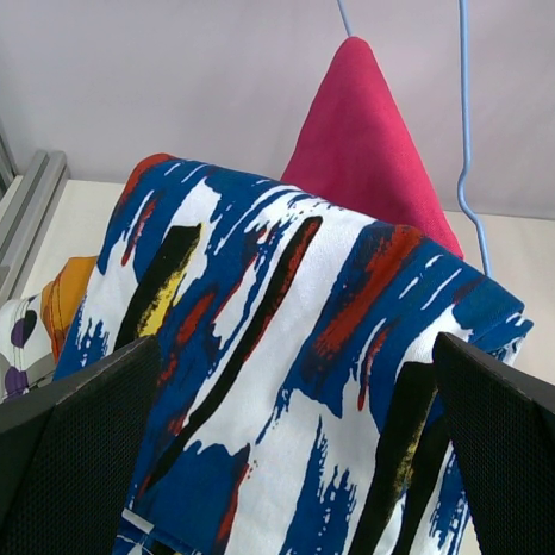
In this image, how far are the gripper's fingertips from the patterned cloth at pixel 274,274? About 10.5 cm.
